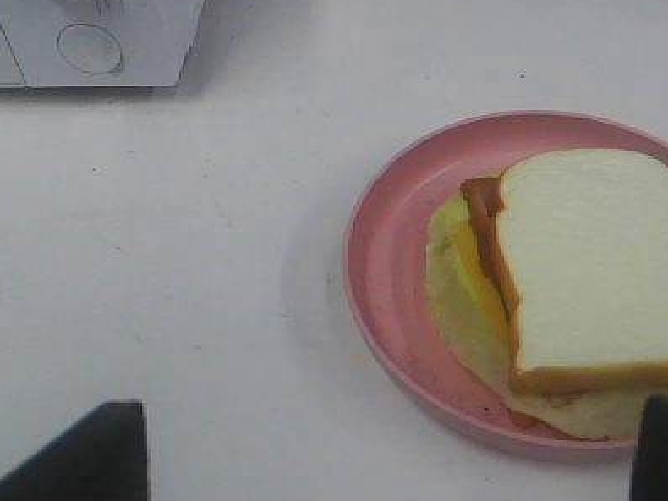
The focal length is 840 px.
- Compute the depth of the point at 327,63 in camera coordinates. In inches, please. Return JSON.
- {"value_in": 22.1}
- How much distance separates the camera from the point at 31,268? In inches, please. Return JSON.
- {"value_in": 18.3}
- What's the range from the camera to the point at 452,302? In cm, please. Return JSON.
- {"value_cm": 40.3}
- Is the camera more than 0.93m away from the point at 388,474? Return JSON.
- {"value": false}
